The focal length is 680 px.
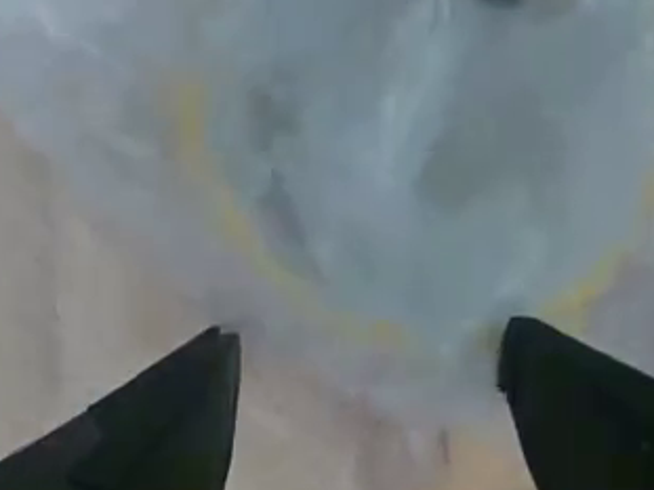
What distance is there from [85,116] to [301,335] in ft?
0.316

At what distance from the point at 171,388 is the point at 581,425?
4.9cm

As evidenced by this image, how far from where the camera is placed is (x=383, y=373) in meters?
0.228

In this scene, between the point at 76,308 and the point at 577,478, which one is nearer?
the point at 577,478

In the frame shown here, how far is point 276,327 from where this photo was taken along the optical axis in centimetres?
22.0

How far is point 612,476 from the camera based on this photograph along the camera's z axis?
0.254 feet

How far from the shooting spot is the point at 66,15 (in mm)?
203

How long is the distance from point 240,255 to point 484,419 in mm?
102

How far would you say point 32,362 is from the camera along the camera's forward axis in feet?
0.670

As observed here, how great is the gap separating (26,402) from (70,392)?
0.013m

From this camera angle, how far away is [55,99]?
203 millimetres

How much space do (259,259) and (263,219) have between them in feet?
0.042

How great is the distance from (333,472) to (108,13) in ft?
0.536

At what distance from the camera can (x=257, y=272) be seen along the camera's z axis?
0.216 meters

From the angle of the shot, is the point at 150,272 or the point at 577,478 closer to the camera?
the point at 577,478

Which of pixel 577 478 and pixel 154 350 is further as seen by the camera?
pixel 154 350

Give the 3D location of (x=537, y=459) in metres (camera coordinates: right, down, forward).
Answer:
(0.029, 0.030, 0.096)

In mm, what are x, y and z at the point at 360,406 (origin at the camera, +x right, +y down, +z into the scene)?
(11, 54, 228)

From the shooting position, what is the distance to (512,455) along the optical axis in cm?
24.2

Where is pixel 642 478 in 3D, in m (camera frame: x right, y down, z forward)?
(0.033, 0.024, 0.072)

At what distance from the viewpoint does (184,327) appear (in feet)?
0.703
